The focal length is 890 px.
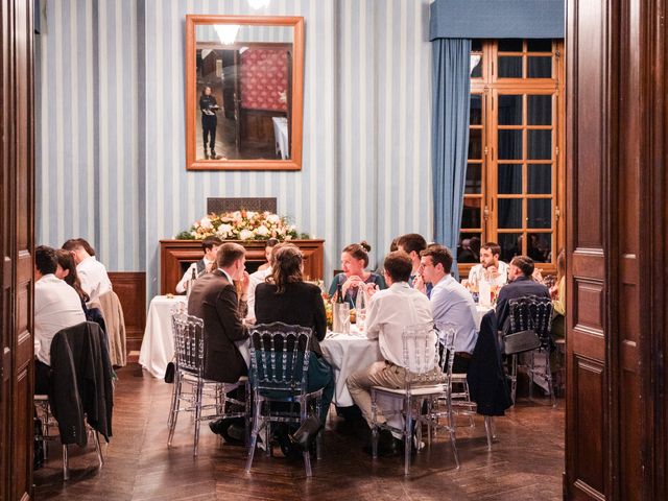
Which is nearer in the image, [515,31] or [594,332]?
[594,332]

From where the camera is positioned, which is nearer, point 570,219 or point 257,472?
point 570,219

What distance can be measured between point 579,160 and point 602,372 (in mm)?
961

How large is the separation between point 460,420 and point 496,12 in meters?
5.23

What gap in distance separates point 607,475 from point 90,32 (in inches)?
317

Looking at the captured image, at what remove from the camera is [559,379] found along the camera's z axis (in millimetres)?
7582

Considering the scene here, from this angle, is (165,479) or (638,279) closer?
(638,279)

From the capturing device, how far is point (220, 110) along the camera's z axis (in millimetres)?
9727

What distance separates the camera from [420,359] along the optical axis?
5.30 meters

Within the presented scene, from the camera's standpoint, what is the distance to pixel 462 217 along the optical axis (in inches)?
410

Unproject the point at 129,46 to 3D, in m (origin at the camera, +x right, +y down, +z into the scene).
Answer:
(-2.29, -2.29, 9.99)

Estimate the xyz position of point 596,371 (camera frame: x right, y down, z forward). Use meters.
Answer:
(1.15, 0.53, 3.92)

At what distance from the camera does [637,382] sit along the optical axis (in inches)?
140

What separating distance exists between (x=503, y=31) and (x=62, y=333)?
6.79 m

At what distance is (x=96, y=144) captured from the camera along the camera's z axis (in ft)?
32.9

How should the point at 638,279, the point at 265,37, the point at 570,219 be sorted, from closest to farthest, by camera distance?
1. the point at 638,279
2. the point at 570,219
3. the point at 265,37

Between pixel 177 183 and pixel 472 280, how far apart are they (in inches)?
133

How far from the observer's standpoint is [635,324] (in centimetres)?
358

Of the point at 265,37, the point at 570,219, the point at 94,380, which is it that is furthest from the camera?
the point at 265,37

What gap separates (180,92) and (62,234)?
210 cm

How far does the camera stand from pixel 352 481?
504 cm

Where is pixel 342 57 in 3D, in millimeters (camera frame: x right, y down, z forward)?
(100, -2166, 10031)

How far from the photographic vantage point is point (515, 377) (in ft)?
23.6
